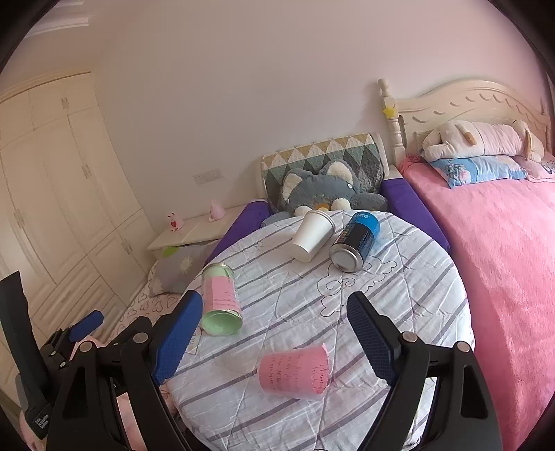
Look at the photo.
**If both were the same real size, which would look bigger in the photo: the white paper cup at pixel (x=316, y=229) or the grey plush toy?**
the white paper cup

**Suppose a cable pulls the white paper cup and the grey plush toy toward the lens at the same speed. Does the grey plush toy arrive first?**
no

